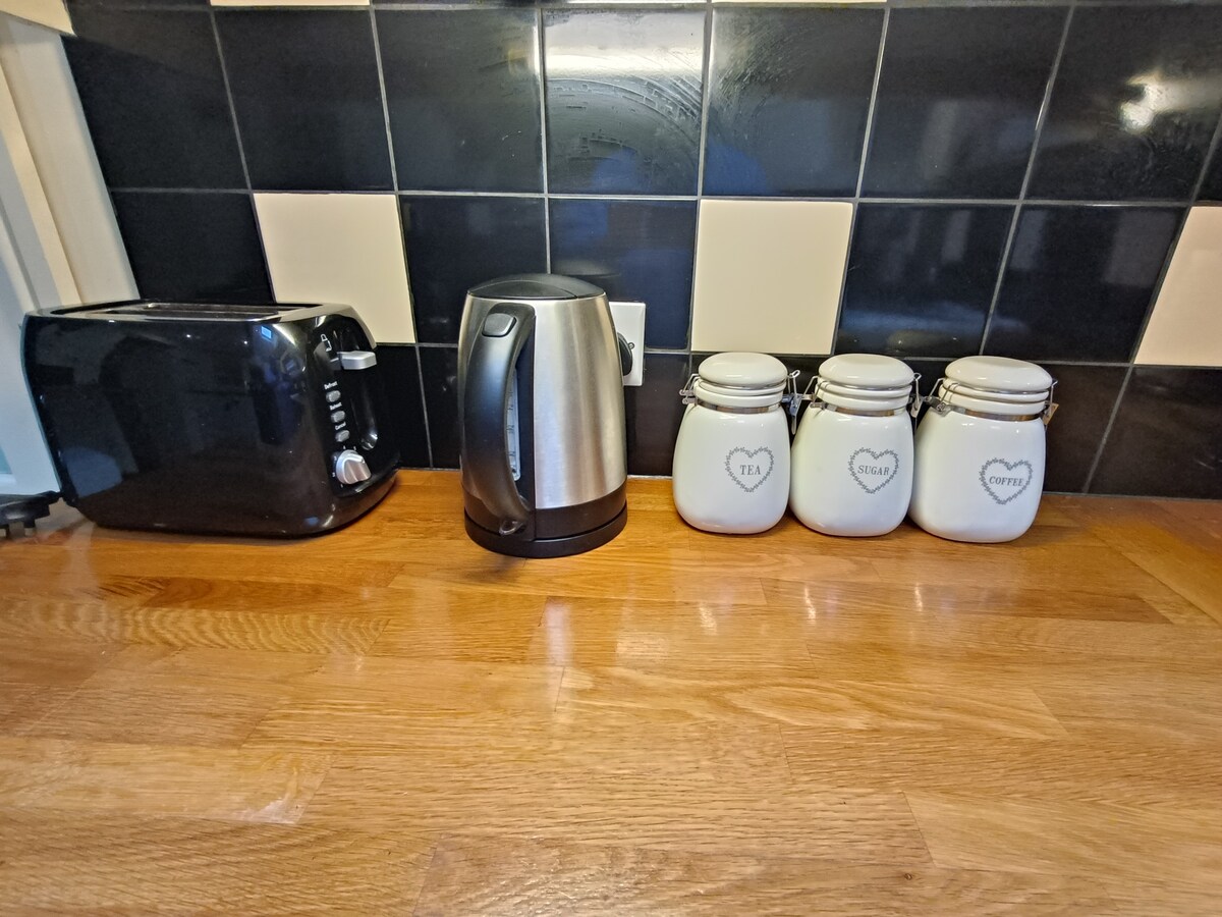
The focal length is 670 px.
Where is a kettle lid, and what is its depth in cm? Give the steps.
Pixel: (536, 287)
Edges: (470, 288), (601, 289)
Span in pixels = √((601 - 470)² + (289 - 288)²) = 131 px
Actual span ≈ 10.6 cm
Distance from the camera = focal length · actual span / span in pixels = 670 · 10.6 / 131 = 54.2 cm
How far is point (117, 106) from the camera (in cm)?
63.0
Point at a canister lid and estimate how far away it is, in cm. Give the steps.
Pixel: (998, 374)
Edges: (946, 368), (1051, 380)
Span in pixels = √((1051 - 946)² + (380 - 368)²) = 106 px
Actual span ≈ 9.0 cm
Distance from the camera = focal length · actual span / span in pixels = 670 · 9.0 / 106 = 56.9 cm
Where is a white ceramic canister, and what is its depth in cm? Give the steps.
Pixel: (983, 450)
Edges: (960, 540), (1004, 357)
Span in pixels = √((1004 - 960)² + (540 - 357)²) = 188 px
Actual span ≈ 16.5 cm
Distance from the camera = focal length · actual span / span in pixels = 670 · 16.5 / 188 = 58.8 cm
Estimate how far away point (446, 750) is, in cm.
40.9
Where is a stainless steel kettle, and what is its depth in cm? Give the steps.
Pixel: (542, 416)
Edges: (534, 274), (546, 555)
Span in pixels = √((546 - 534)² + (555 - 274)²) = 281 px
Actual span ≈ 22.8 cm
Distance from the camera = focal length · actual span / span in pixels = 670 · 22.8 / 281 = 54.4 cm
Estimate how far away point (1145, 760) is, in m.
0.407
